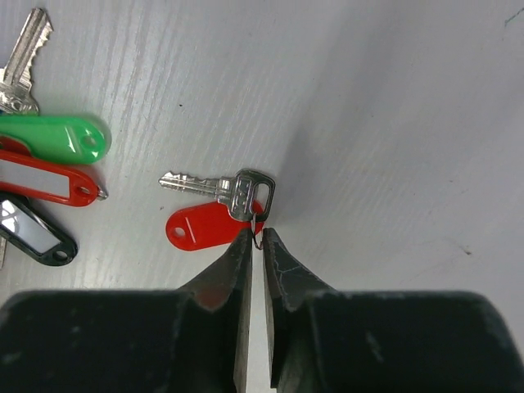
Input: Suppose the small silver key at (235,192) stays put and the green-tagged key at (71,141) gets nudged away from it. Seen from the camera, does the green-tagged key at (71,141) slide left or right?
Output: left
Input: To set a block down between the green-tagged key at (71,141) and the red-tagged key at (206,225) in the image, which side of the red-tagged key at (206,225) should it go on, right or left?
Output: left
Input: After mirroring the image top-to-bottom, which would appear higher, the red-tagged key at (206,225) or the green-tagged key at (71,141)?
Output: the red-tagged key
